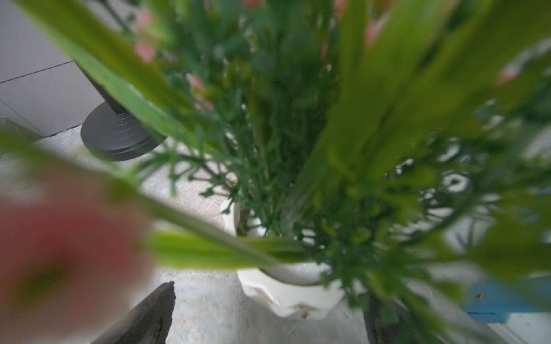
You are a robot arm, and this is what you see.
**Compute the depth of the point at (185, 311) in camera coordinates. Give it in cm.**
About 15.1 centimetres.

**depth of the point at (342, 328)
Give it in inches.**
The point at (342, 328) sits about 5.5 inches away.

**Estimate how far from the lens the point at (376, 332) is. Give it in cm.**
8.2 centimetres.

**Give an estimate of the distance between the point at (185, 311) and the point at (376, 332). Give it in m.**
0.135 metres or so.

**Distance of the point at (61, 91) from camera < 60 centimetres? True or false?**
true

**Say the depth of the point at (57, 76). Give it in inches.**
Somewhere near 12.2 inches.

